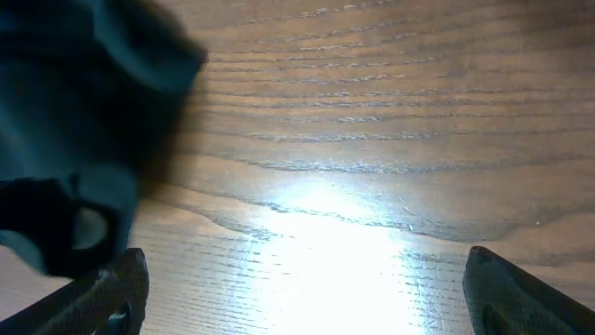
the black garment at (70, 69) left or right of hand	left
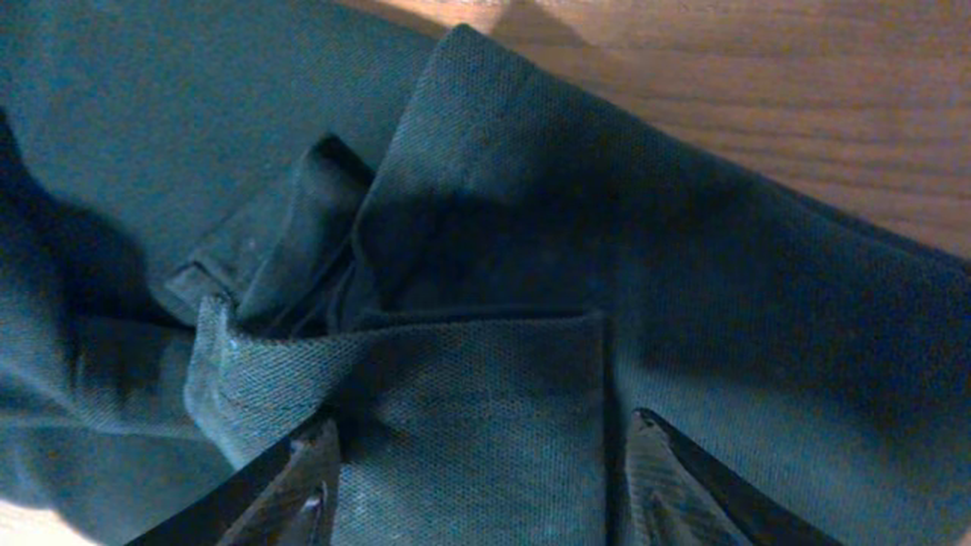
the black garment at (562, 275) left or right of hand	right
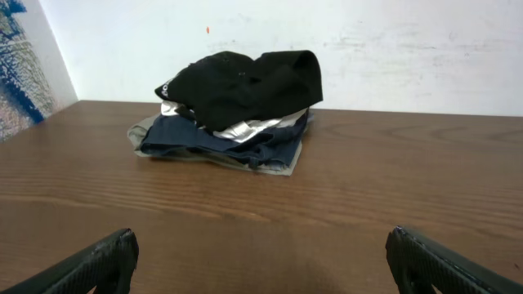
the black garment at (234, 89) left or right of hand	left
